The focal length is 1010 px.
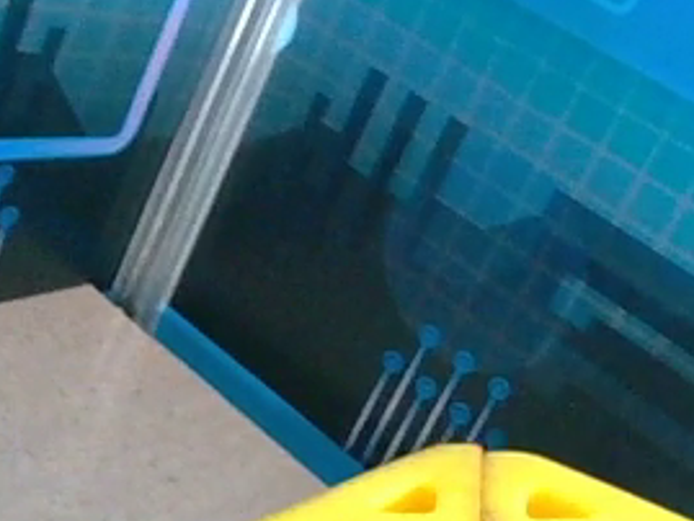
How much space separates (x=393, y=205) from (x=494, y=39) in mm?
165

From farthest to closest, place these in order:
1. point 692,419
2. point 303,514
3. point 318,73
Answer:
point 318,73 > point 692,419 > point 303,514

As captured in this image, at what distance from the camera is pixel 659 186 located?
28.38 inches

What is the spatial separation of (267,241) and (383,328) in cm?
13.9

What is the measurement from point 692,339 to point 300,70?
40.3cm

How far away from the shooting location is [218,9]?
86.0cm

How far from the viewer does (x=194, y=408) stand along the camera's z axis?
2.815 feet

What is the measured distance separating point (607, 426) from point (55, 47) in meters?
0.503

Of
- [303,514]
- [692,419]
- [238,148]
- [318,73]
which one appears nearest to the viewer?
[303,514]

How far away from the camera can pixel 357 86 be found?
853 millimetres

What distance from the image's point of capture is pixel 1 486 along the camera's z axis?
703 millimetres

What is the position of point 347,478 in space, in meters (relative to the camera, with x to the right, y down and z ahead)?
(0.003, 0.183, 0.889)

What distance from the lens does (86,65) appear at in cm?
79.1

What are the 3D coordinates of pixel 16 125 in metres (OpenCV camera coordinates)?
(-0.245, -0.103, 0.775)

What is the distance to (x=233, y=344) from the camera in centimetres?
96.5

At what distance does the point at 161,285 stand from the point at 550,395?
392mm

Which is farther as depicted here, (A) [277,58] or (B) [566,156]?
(A) [277,58]

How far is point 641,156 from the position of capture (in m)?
0.725

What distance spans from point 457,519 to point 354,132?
0.793 metres

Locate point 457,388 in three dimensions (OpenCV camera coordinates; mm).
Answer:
(93, 103, 838)

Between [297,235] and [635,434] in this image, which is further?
[297,235]

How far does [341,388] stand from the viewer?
90.2 cm

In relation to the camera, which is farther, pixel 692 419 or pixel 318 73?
pixel 318 73
